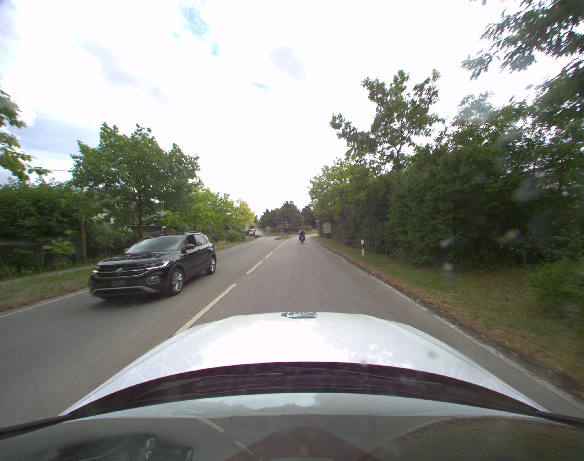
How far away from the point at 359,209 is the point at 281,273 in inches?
349

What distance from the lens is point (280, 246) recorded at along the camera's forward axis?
2073 centimetres

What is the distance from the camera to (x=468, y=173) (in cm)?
650

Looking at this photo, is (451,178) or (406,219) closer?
(451,178)

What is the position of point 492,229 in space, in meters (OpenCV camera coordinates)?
(6.21, 0.01, 6.90)

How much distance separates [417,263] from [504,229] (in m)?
2.89

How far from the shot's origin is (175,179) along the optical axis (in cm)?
1192

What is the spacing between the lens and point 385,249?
1154cm

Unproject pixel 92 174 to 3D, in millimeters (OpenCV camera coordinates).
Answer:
(-9037, -2413, 9710)

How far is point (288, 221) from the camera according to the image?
64.5 meters

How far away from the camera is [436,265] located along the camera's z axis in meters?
7.80

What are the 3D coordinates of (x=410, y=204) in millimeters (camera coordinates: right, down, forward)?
(4117, -867, 7860)

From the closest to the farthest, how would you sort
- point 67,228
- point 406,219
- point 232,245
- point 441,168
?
point 441,168
point 406,219
point 67,228
point 232,245

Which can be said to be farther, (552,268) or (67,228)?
(67,228)

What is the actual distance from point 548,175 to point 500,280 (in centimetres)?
422

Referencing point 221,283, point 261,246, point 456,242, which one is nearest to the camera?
point 221,283

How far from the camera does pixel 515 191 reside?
264 inches

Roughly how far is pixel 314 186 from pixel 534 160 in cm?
1569

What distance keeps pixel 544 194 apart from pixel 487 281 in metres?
3.60

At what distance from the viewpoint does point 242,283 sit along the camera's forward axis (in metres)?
6.24

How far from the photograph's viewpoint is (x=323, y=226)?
32661 millimetres

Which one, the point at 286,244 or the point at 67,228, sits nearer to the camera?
the point at 67,228

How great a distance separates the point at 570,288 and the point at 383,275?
158 inches
